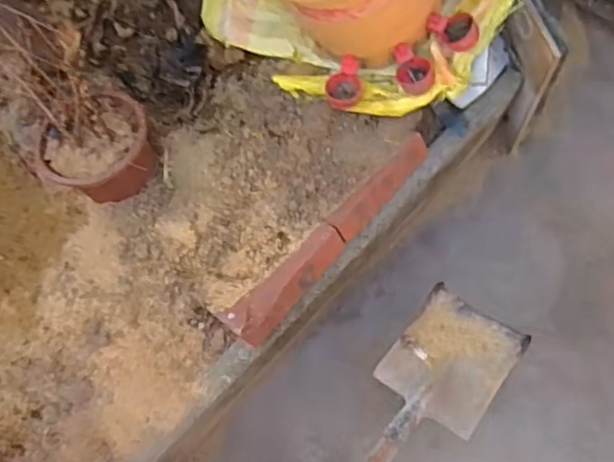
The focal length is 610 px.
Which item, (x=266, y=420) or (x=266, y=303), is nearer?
(x=266, y=303)

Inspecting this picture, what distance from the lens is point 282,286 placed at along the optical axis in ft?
3.326

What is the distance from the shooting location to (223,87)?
3.992ft

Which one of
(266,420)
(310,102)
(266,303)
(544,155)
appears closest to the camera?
(266,303)

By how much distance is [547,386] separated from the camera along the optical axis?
1238 mm

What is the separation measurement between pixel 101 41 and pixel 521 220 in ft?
3.182

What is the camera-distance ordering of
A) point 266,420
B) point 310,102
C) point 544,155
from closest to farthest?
1. point 310,102
2. point 266,420
3. point 544,155

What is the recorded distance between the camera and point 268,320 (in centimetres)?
101.6

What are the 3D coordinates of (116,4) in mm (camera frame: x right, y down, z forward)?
(-384, -457, 1261)

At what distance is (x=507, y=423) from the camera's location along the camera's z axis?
1.216 meters

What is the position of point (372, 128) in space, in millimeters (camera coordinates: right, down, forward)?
(120, -186, 1105)

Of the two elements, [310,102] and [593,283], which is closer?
[310,102]

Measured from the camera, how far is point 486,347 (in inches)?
41.67

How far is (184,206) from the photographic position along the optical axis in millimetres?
1078

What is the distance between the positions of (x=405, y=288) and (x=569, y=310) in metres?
0.356

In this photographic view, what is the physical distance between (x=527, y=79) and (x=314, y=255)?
55.2 centimetres

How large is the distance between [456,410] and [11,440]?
0.711 metres

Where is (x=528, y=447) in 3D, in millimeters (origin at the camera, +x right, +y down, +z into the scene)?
(444, 432, 1207)

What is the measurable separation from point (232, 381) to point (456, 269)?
0.570 metres

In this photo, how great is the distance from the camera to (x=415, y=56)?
1051mm

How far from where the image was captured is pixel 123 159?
103.6cm

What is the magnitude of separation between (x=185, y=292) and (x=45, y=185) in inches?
13.40
